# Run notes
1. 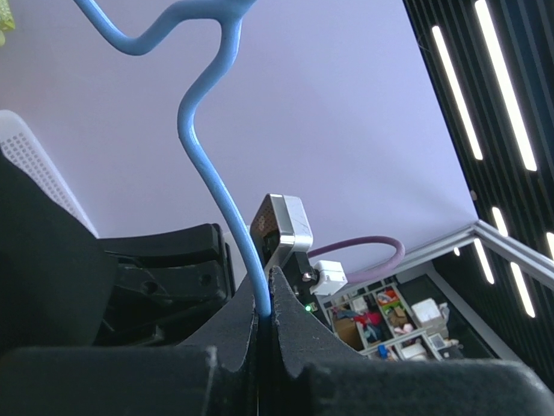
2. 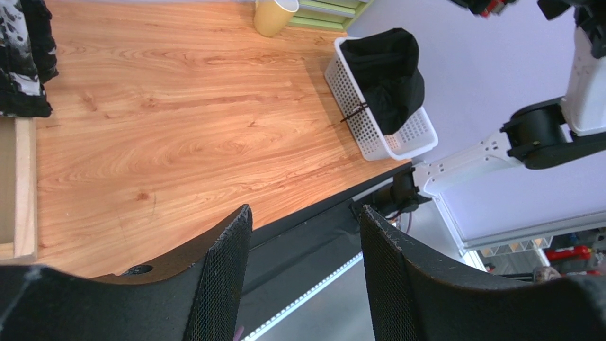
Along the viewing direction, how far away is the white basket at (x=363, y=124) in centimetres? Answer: roughly 78 cm
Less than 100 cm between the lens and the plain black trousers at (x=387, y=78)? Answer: yes
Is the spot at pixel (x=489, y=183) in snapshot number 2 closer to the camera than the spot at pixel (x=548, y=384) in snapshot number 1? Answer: yes
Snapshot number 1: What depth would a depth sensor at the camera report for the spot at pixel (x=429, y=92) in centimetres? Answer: roughly 83 cm
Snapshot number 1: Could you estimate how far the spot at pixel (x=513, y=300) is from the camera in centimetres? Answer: roughly 403 cm
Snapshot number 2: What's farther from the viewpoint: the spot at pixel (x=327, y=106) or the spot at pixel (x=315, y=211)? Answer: the spot at pixel (x=327, y=106)
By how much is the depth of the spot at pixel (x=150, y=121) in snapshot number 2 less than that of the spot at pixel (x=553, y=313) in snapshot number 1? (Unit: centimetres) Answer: 285 cm
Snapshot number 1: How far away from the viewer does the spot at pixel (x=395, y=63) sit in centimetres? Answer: roughly 82 cm
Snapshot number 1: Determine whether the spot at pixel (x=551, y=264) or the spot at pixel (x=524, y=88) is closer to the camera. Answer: the spot at pixel (x=551, y=264)
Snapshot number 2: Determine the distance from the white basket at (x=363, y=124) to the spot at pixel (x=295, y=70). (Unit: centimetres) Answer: roughly 23 cm
